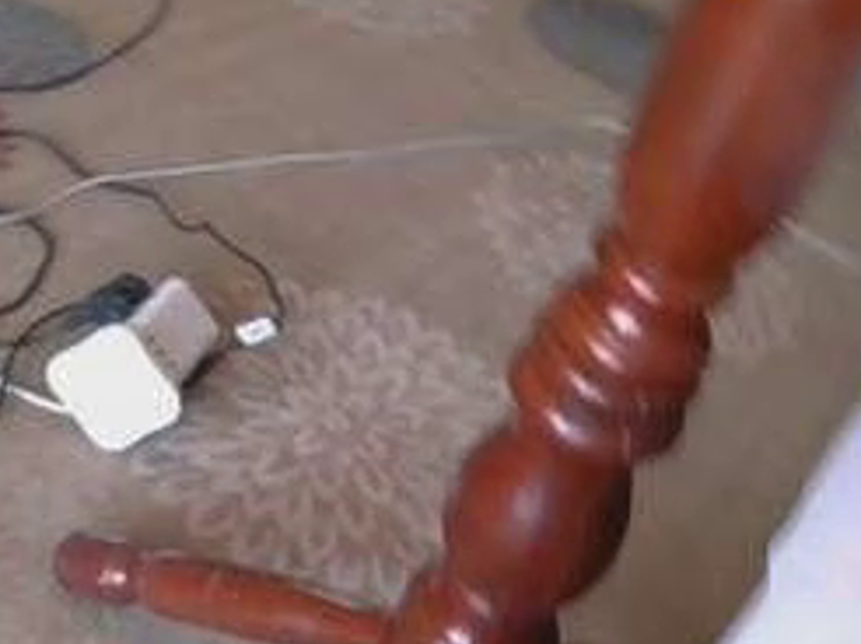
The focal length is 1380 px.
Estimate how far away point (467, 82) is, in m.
2.020
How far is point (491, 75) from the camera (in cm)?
206.4
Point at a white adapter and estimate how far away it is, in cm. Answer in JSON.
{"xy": [120, 376], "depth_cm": 119.8}
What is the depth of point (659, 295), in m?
0.708
